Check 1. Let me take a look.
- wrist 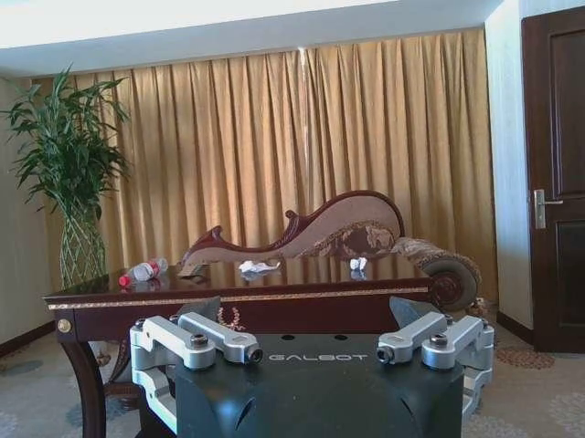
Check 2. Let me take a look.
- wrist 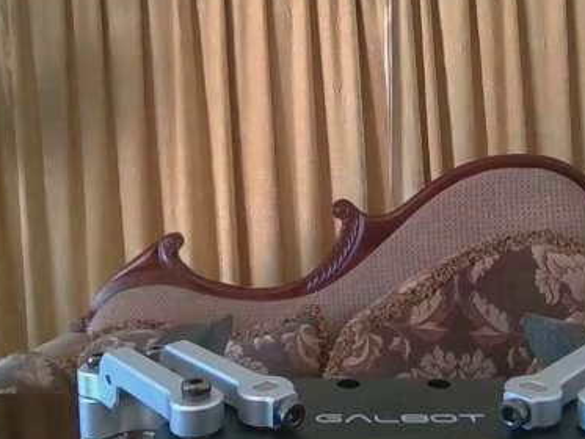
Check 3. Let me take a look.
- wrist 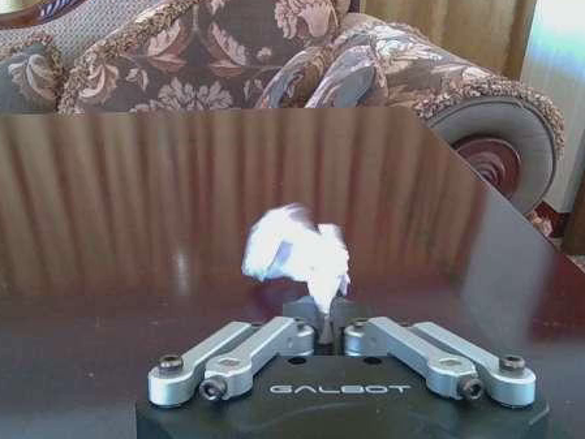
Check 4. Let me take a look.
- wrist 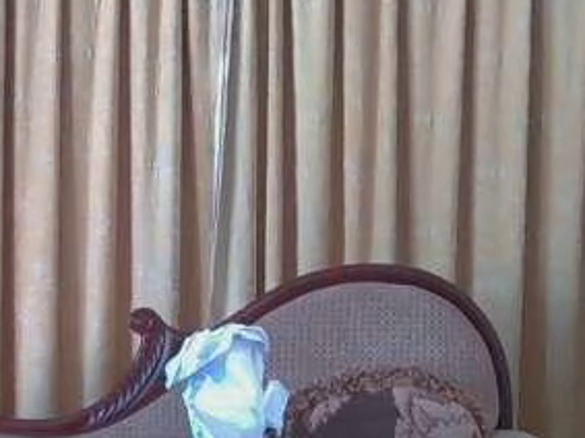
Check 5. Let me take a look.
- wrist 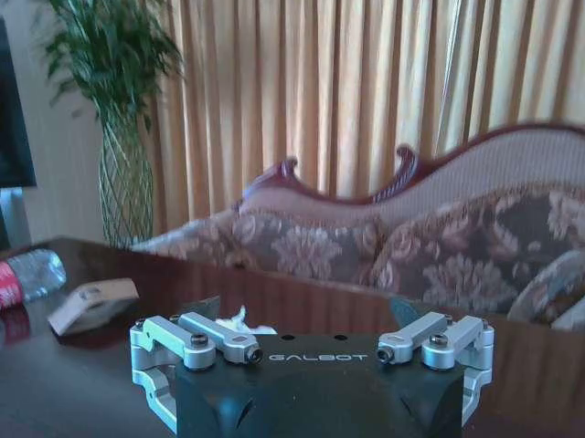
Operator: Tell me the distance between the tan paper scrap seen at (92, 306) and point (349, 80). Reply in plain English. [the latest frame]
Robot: It comes to 6.6 feet.
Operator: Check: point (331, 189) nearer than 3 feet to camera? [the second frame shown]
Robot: no
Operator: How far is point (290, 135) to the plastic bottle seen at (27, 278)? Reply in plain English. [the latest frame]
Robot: About 6.6 feet apart.
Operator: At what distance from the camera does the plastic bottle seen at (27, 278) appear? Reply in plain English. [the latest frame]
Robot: About 1.7 feet from the camera.
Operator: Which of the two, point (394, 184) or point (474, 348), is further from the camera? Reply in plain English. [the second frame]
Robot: Point (394, 184).
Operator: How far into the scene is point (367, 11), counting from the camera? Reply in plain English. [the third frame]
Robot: The camera is 7.0 feet from point (367, 11).
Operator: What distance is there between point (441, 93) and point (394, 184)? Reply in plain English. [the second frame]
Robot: Around 1.3 feet.
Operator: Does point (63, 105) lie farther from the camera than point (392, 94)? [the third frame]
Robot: yes
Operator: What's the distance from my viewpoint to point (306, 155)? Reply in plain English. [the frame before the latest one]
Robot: Approximately 8.0 feet.
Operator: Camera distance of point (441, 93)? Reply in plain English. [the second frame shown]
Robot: About 7.7 feet from the camera.
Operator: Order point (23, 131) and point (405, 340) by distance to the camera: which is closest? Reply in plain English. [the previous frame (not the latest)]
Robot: I'd say point (405, 340).
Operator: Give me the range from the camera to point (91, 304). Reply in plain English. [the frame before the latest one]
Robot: Approximately 7.7 feet.
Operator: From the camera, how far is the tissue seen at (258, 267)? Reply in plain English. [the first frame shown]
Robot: 4.2 feet, roughly.
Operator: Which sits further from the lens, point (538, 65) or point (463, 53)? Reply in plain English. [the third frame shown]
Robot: Point (463, 53) is further away.
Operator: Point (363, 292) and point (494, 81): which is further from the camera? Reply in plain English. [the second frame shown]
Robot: Point (494, 81), it's more distant.
